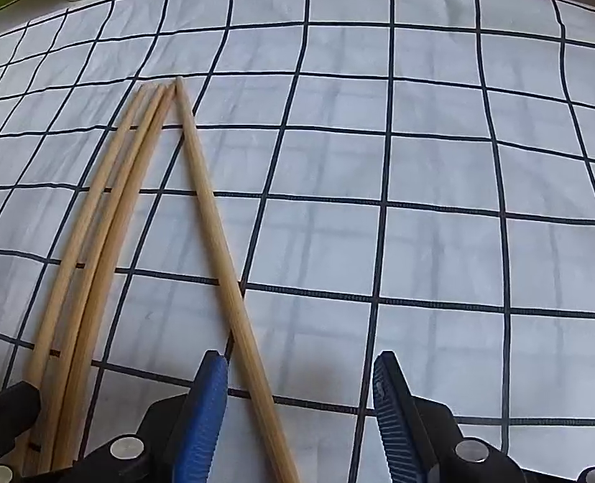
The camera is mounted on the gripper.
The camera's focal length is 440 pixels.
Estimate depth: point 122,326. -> around 15.4 cm
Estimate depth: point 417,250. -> around 15.6 cm
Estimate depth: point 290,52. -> around 22.2 cm
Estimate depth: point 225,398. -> around 11.4 cm
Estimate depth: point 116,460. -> around 7.1 cm
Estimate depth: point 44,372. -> around 14.7 cm
